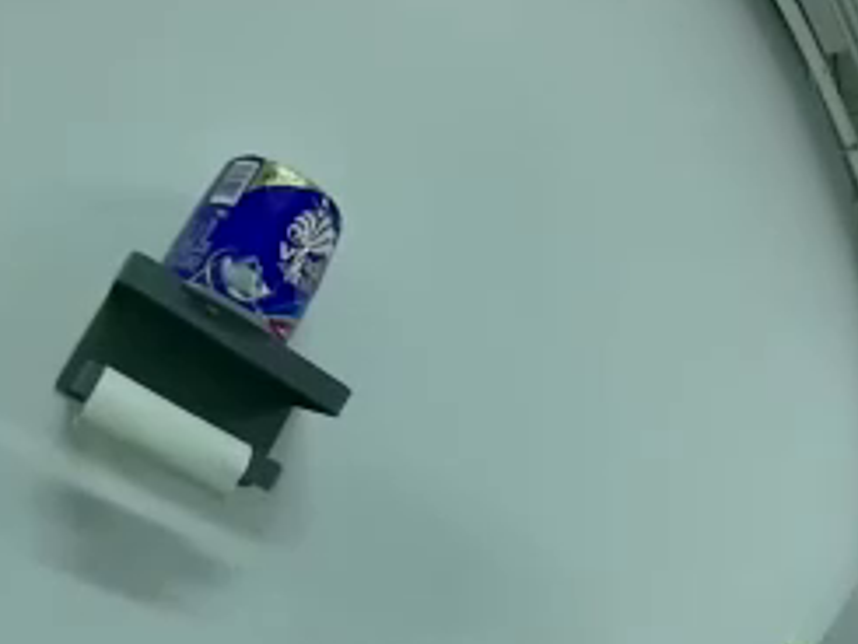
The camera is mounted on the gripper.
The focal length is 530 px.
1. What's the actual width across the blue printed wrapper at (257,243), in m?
I'd estimate 0.089 m.
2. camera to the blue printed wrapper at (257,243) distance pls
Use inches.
Depth: 12.2 in.
